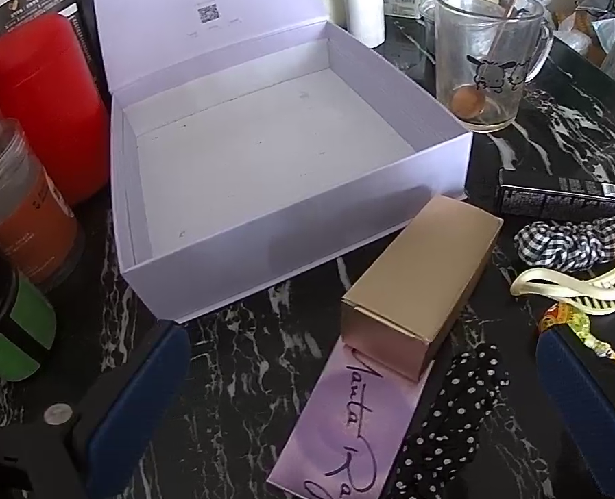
If I'm looking through this camera, how far away is the gold carton? [m]
approximately 0.193 meters
How far would I have to move to get from point <122, 498> to point <540, 8> in a straight line? [m]
approximately 0.428 meters
Which has the larger distance to the camera, the open lavender box at <291, 218> or point <594, 40>?
point <594, 40>
